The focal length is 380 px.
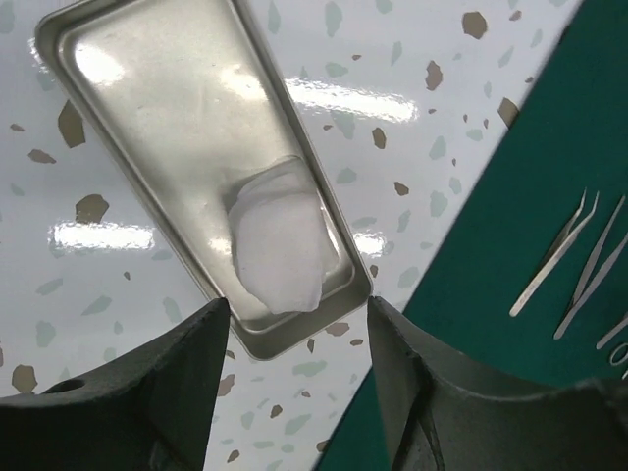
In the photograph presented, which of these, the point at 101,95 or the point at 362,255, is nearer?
the point at 101,95

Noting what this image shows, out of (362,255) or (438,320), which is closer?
(362,255)

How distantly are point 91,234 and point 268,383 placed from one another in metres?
0.154

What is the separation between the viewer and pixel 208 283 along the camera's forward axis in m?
0.236

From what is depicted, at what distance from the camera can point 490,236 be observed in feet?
0.950

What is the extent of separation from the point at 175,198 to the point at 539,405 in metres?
0.204

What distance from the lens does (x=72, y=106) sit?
18.3cm

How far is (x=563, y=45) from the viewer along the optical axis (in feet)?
0.824

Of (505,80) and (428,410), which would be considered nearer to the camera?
(428,410)

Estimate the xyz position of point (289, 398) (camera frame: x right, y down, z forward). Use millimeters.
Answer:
(-23, 120, 287)

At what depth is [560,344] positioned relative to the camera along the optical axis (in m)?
0.362

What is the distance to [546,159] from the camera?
28.0 centimetres

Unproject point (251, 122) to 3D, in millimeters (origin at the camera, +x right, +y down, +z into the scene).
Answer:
(-38, -64, 211)

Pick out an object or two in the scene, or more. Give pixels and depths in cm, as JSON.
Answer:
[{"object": "rectangular metal tray", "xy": [146, 119], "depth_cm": 19.5}]

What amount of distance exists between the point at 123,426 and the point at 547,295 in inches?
13.96

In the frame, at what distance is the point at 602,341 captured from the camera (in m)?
0.382

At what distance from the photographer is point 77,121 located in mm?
186

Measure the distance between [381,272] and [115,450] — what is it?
224 mm
